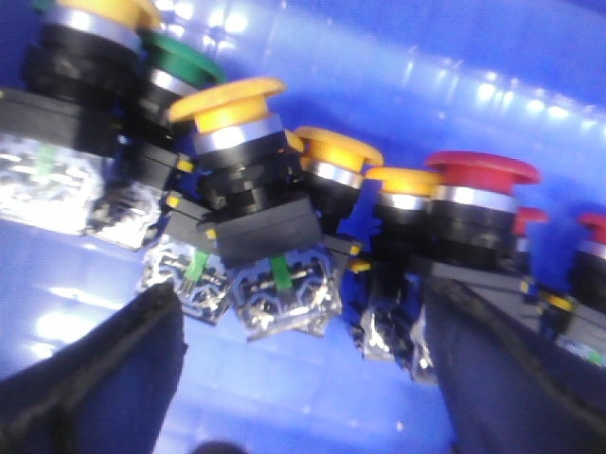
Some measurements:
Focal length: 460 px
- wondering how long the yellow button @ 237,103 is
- Around 3.6 centimetres, longest side.
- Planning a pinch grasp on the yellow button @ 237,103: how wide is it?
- The yellow button @ 237,103: about 1.2 centimetres.
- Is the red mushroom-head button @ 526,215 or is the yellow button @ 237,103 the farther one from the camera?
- Probably the red mushroom-head button.
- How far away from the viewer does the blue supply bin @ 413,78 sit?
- Depth: 21.2 centimetres.
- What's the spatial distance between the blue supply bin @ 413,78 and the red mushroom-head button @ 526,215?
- About 7.8 centimetres.
